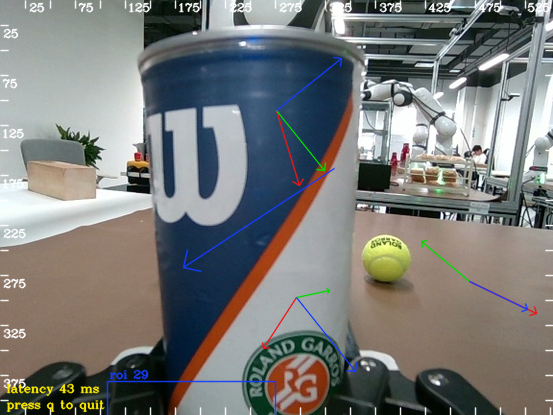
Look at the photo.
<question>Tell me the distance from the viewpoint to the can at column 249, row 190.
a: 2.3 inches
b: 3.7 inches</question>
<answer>b</answer>
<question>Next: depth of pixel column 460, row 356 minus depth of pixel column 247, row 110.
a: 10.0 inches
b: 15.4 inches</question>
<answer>a</answer>
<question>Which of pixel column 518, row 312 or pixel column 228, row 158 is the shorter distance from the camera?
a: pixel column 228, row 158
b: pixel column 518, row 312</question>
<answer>a</answer>
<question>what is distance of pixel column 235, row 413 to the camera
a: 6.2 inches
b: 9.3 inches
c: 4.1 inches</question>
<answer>c</answer>
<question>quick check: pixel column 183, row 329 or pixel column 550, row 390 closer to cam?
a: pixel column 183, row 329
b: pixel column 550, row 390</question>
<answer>a</answer>
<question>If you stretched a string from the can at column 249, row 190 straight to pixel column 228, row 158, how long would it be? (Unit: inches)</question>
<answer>0.4 inches</answer>
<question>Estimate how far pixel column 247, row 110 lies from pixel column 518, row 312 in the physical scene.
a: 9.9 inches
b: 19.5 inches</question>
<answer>b</answer>
